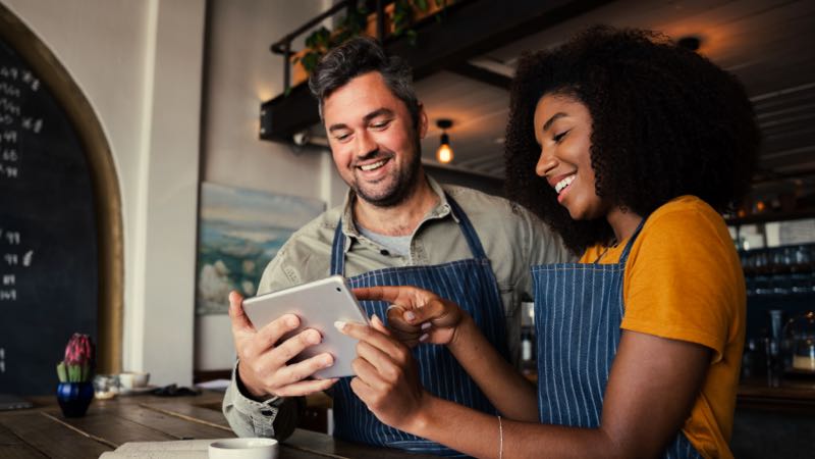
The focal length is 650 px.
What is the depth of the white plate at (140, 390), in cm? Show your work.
Edges: (119, 390), (157, 388)
Real size ≈ 16.7 cm
Size in the image = √((157 - 119)² + (390 - 388)²) = 38 px
Distance from the camera = focal length × real size / size in the image = 650 × 16.7 / 38 = 285.7 cm
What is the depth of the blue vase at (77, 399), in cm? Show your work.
Edges: (55, 394), (94, 394)
Real size ≈ 12.0 cm
Size in the image = 94 - 55 = 39 px
Distance from the camera = focal length × real size / size in the image = 650 × 12.0 / 39 = 200.0 cm
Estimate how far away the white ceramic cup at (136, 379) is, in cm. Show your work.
Edges: (118, 379), (149, 379)
Real size ≈ 13.5 cm
Size in the image = 149 - 118 = 31 px
Distance from the camera = focal length × real size / size in the image = 650 × 13.5 / 31 = 283.1 cm
